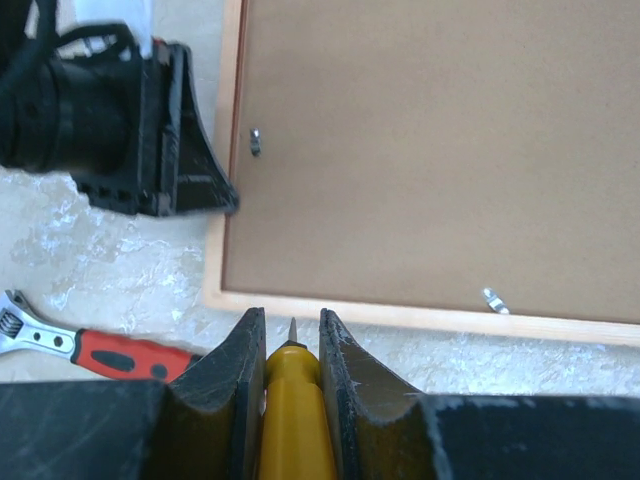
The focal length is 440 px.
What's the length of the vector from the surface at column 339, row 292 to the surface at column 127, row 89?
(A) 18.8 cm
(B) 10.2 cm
A
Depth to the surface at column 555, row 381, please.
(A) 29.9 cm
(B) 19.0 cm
A
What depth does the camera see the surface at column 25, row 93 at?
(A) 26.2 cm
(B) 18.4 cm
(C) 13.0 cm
B
